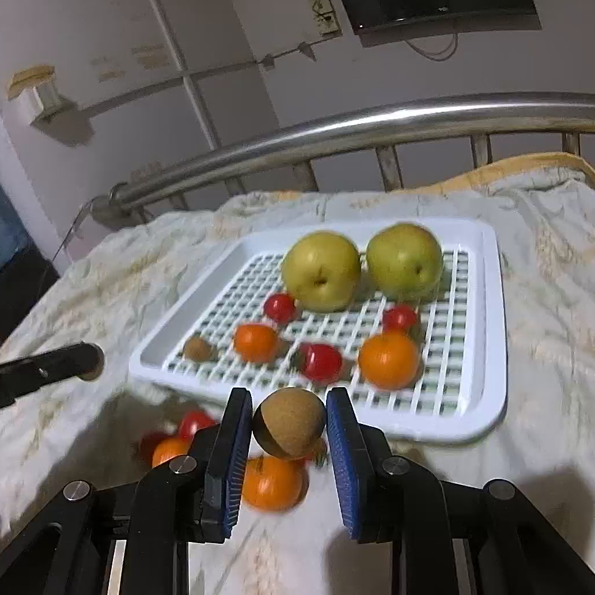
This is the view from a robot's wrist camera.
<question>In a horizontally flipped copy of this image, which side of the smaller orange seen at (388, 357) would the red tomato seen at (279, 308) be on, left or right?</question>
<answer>right</answer>
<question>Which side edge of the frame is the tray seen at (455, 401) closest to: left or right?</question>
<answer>right</answer>
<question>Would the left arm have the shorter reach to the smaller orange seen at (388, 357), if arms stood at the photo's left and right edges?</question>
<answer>no</answer>
